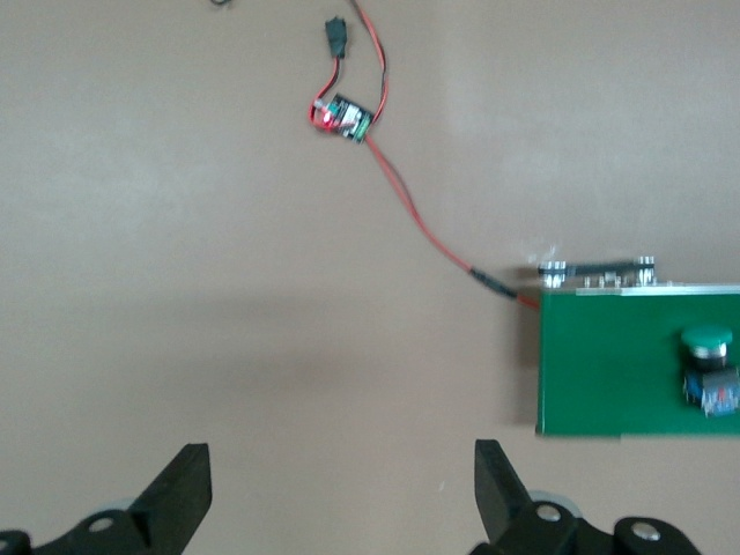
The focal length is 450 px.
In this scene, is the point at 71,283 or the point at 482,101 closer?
the point at 482,101

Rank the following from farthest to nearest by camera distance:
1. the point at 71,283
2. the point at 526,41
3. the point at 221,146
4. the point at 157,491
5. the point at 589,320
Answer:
the point at 71,283 > the point at 221,146 > the point at 526,41 > the point at 589,320 > the point at 157,491

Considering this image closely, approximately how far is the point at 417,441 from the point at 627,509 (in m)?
0.262

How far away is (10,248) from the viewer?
21.78 inches

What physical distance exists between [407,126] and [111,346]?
451mm

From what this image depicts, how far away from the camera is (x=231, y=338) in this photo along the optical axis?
0.545 metres

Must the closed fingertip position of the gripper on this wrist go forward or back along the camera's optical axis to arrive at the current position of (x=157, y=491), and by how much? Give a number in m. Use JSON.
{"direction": "back", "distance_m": 0.047}

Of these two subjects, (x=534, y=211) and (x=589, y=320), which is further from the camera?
(x=534, y=211)

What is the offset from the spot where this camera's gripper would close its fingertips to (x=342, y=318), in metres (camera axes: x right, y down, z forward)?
(-0.026, -0.020, 0.365)

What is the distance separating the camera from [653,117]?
0.469 meters

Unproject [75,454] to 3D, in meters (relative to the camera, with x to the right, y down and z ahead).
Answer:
(-0.394, 0.228, 0.587)

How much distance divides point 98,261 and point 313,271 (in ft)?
0.883

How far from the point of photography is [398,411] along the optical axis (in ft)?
1.770

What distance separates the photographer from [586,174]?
48.3 cm

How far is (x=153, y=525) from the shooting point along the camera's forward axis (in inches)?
4.43

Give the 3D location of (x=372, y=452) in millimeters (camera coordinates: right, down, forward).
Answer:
(-1, 209, 550)

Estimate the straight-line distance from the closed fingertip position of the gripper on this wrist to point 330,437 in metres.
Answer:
0.411

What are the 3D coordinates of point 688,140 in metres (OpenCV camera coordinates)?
(0.333, -0.150, 0.469)

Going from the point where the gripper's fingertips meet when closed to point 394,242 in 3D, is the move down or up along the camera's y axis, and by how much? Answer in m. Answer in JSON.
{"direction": "up", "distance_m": 0.108}

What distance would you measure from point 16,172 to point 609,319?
69.3cm

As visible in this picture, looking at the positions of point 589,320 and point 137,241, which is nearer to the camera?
point 589,320

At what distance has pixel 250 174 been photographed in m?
0.515

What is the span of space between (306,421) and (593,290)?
0.358 m

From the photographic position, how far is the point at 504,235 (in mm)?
500

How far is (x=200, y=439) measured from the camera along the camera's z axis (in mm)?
568

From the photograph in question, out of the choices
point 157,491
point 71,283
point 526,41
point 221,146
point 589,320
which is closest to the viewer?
point 157,491

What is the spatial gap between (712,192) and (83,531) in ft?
1.928
